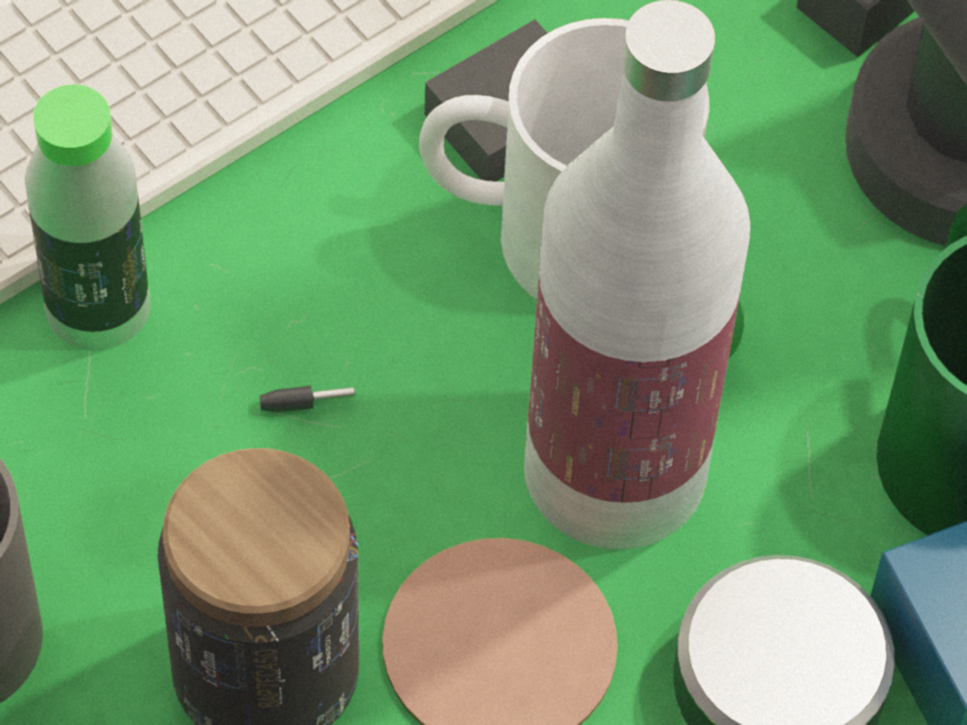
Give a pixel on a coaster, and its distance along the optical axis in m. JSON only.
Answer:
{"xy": [500, 637], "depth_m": 1.339}

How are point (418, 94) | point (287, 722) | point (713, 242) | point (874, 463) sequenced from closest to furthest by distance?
point (713, 242), point (287, 722), point (874, 463), point (418, 94)

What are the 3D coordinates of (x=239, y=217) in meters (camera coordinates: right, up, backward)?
(-0.106, 0.063, -1.443)

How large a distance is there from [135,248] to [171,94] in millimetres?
116

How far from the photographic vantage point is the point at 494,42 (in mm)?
1464

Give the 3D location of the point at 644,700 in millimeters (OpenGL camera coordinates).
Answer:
(64, -135, -1331)

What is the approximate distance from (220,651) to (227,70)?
329mm

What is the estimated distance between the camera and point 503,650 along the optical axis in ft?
4.382

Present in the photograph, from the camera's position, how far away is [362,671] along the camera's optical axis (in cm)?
133.4

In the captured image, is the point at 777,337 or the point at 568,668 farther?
the point at 777,337

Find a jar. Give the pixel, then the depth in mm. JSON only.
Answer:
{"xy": [261, 592], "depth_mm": 1213}

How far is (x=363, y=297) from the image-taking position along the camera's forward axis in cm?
142.4

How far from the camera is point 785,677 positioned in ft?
4.261

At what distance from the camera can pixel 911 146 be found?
142.9 cm

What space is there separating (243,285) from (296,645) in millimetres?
238

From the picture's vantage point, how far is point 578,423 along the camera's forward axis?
1288 millimetres

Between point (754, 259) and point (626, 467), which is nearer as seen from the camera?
point (626, 467)

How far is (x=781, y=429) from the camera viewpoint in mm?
1396
